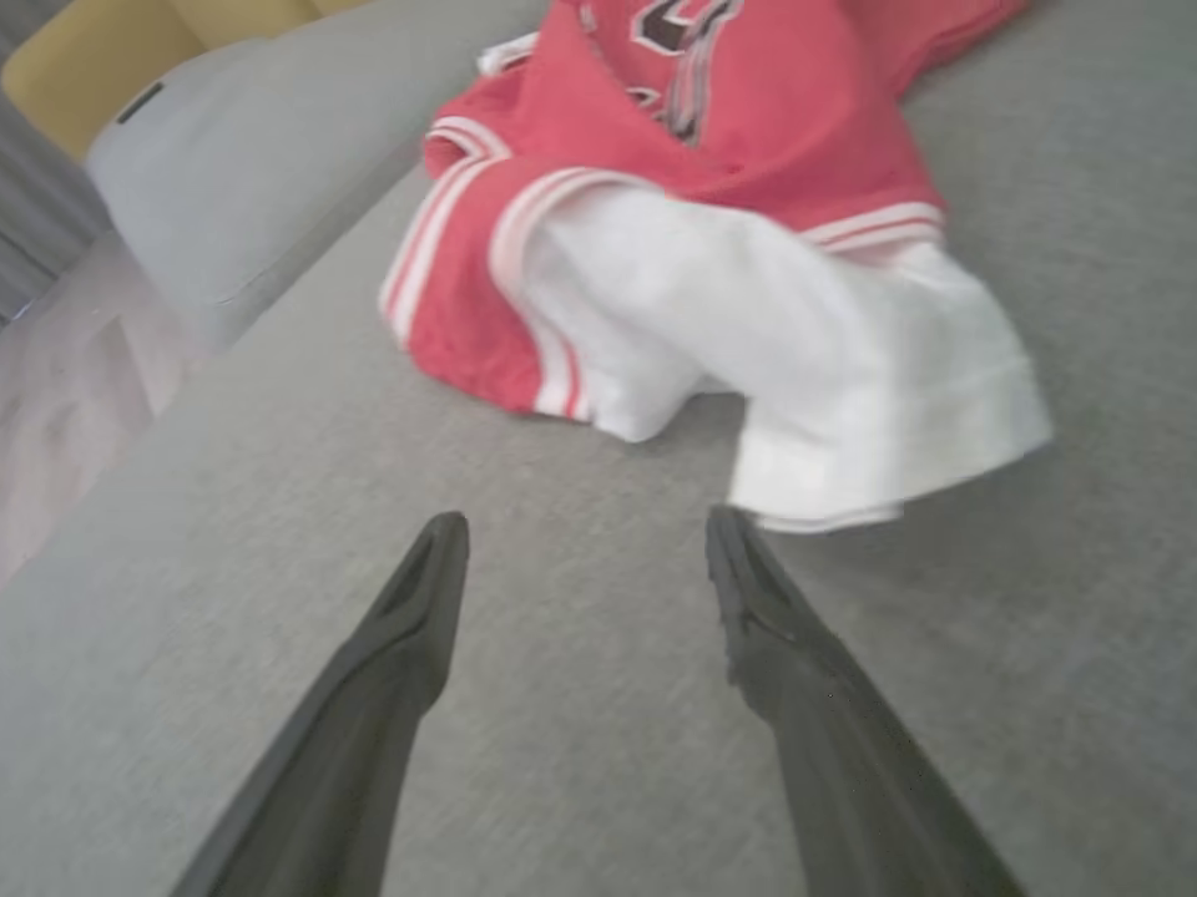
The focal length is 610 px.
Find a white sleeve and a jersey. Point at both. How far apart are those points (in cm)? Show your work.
White sleeve: pixel (864, 346), depth: about 10.4 cm
Jersey: pixel (715, 101), depth: about 16.9 cm
Offset in the image plane: about 8.4 cm
Depth offset = 16.9 - 10.4 = 6.5 cm
Distance = sqrt(offset in the image plane^2 + depth offset^2) = sqrt(8.4^2 + 6.5^2) = 10.6 cm
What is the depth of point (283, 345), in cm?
27.9
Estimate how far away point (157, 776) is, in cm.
16.3
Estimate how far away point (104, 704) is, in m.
0.191
